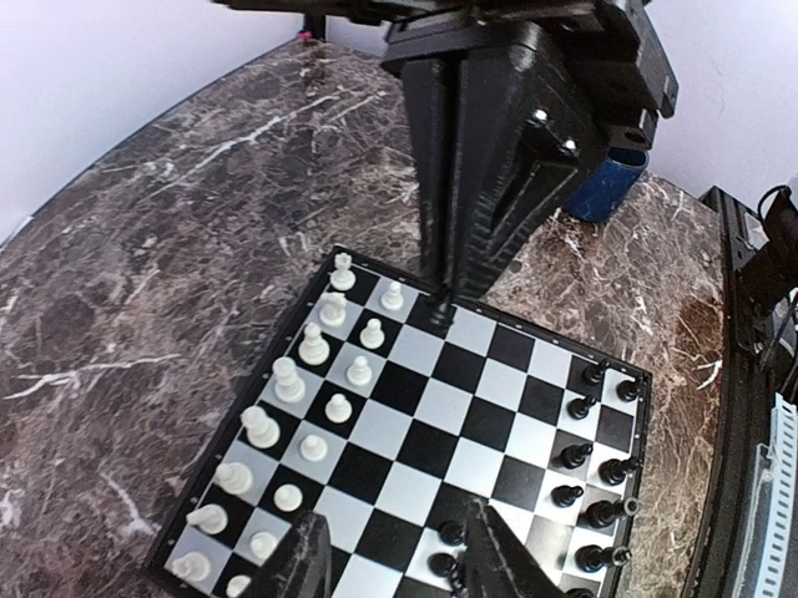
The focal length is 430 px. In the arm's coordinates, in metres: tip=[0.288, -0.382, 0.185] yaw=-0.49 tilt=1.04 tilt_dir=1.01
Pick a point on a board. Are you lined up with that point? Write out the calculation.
Board: at (461, 417)
Spot straight below the gripper: (366, 550)
Offset right in the image ≈ 0.063 m
Offset up in the image ≈ 0.084 m
Image right, in the arm's axes = (cos(yaw), sin(yaw)) = (cos(-0.49), sin(-0.49)) = (0.882, -0.471)
Image up, in the arm's axes = (-sin(yaw), cos(yaw)) = (0.471, 0.882)
Move = offset right * image right + offset up * image up = 0.063 * (0.882, -0.471) + 0.084 * (0.471, 0.882) = (0.095, 0.044) m
New position = tip + move = (0.288, -0.382) + (0.095, 0.044) = (0.383, -0.338) m
Length of the move = sqrt(0.095^2 + 0.044^2) = 0.105 m
Lined up (within 0.02 m)? 0.105 >= 0.02, so no
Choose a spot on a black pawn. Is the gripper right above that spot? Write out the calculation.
Black pawn: at (575, 455)
Spot straight below the gripper: (366, 550)
Offset right in the image ≈ 0.138 m
Offset up in the image ≈ 0.052 m
Image right, in the arm's axes = (cos(yaw), sin(yaw)) = (cos(-0.49), sin(-0.49)) = (0.882, -0.471)
Image up, in the arm's axes = (-sin(yaw), cos(yaw)) = (0.471, 0.882)
Move = offset right * image right + offset up * image up = 0.138 * (0.882, -0.471) + 0.052 * (0.471, 0.882) = (0.146, -0.019) m
New position = tip + move = (0.288, -0.382) + (0.146, -0.019) = (0.434, -0.401) m
Length of the move = sqrt(0.146^2 + (-0.019)^2) = 0.147 m
Lined up (within 0.02 m)? 0.147 >= 0.02, so no
